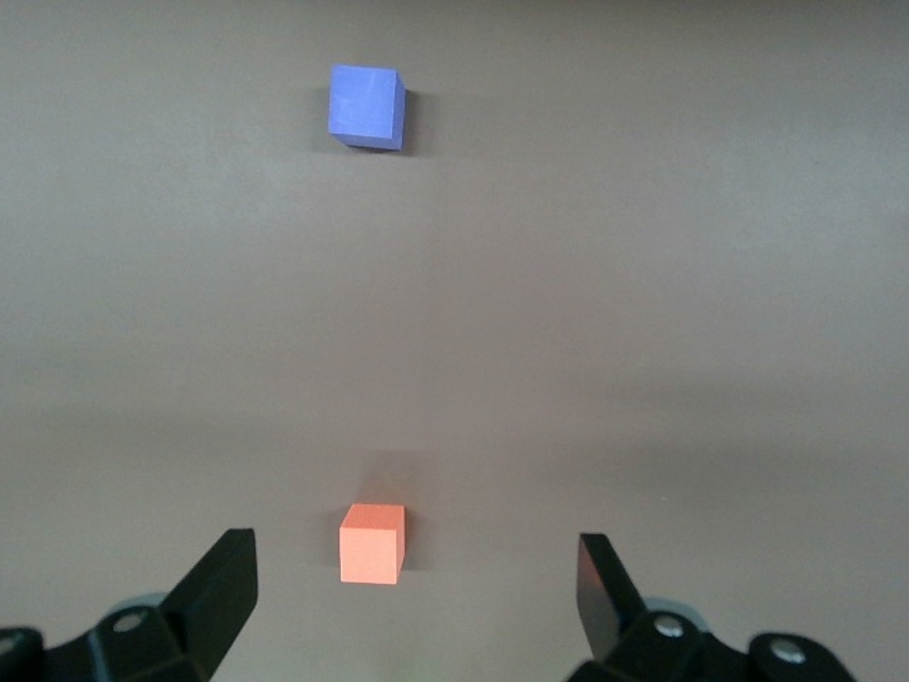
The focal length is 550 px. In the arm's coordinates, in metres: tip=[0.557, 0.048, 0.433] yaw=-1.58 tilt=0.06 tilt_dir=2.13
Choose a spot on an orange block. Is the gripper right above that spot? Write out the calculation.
Orange block: pixel (371, 533)
Where the gripper would land: (464, 339)
Offset right in the picture ≈ -0.097 m
Offset up in the picture ≈ -0.198 m
Picture right, in the arm's axes = (cos(yaw), sin(yaw)) = (cos(-1.58), sin(-1.58)) = (-0.009, -1.000)
Picture up, in the arm's axes = (-sin(yaw), cos(yaw)) = (1.000, -0.009)
Move = offset right * picture right + offset up * picture up = -0.097 * (-0.009, -1.000) + (-0.198) * (1.000, -0.009) = (-0.197, 0.099) m
Goal = tip + move = (0.557, 0.048) + (-0.197, 0.099) = (0.360, 0.147) m
Length of the move = sqrt((-0.197)^2 + 0.099^2) = 0.220 m
Lined up (within 0.02 m)? 0.220 >= 0.02, so no
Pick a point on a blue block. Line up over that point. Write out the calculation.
Blue block: pixel (367, 93)
Where the gripper would land: (464, 339)
Offset right in the picture ≈ -0.084 m
Offset up in the picture ≈ 0.236 m
Picture right, in the arm's axes = (cos(yaw), sin(yaw)) = (cos(-1.58), sin(-1.58)) = (-0.009, -1.000)
Picture up, in the arm's axes = (-sin(yaw), cos(yaw)) = (1.000, -0.009)
Move = offset right * picture right + offset up * picture up = -0.084 * (-0.009, -1.000) + 0.236 * (1.000, -0.009) = (0.237, 0.082) m
Goal = tip + move = (0.557, 0.048) + (0.237, 0.082) = (0.794, 0.130) m
Length of the move = sqrt(0.237^2 + 0.082^2) = 0.251 m
Lined up before moving (within 0.02 m)? 0.251 >= 0.02, so no
